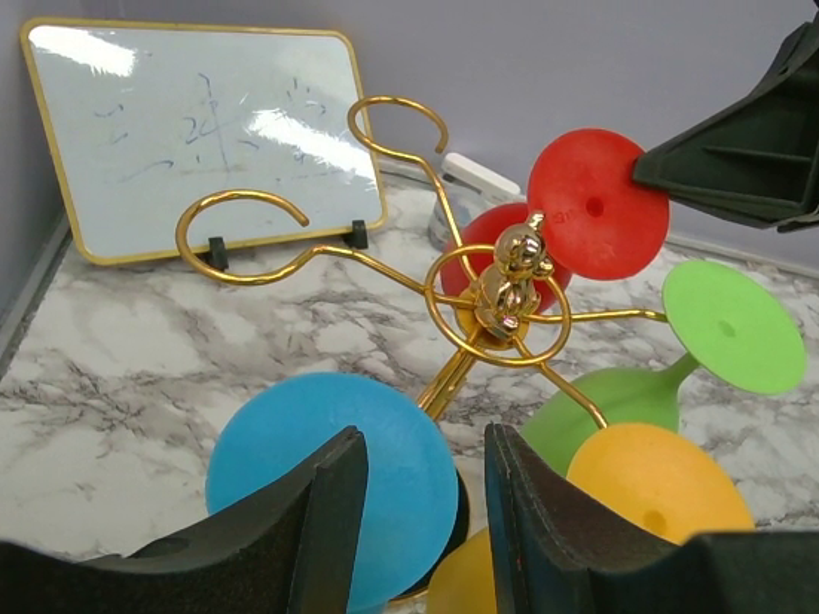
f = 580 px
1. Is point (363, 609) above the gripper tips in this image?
No.
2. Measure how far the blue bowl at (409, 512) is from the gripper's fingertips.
I'd put it at 3.7 cm.
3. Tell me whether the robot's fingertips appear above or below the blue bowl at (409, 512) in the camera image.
The robot's fingertips appear above the blue bowl at (409, 512) in the camera image.
